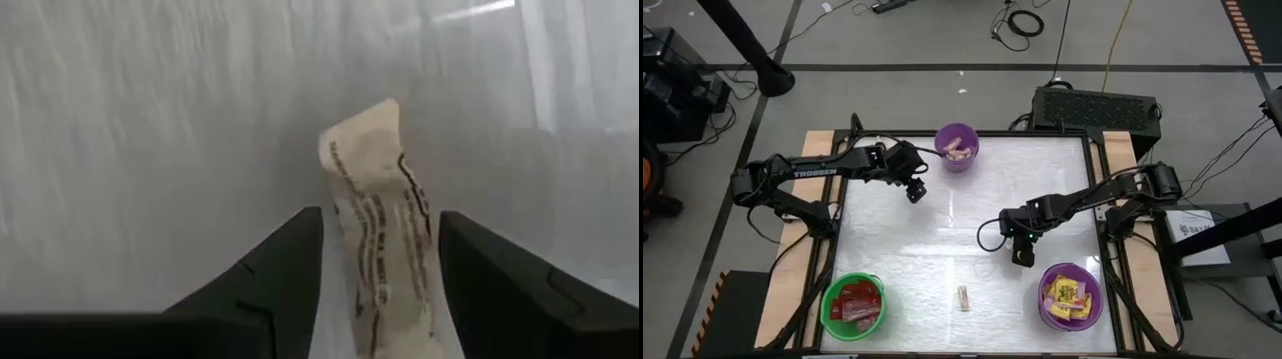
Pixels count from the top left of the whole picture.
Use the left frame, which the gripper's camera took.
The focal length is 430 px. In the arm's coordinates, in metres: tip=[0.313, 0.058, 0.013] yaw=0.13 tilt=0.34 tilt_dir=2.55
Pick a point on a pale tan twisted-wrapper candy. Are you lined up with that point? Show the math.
Pale tan twisted-wrapper candy: at (369, 178)
Where the gripper would land: (387, 225)
Error right in the image ≈ -0.004 m
Error up in the image ≈ 0.013 m
Image right, in the arm's axes = (cos(yaw), sin(yaw)) = (cos(0.13), sin(0.13)) = (0.992, 0.130)
Image up, in the arm's axes = (-sin(yaw), cos(yaw)) = (-0.130, 0.992)
Move = error right · image right + error up · image up = -0.004 · (0.992, 0.130) + 0.013 · (-0.130, 0.992) = (-0.006, 0.012) m
Goal = tip + move = (0.313, 0.058) + (-0.006, 0.012) = (0.307, 0.070) m
Distance to move = √((-0.006)² + 0.012²) = 0.013 m
Lined up (within 0.02 m)? 0.013 < 0.02, so yes
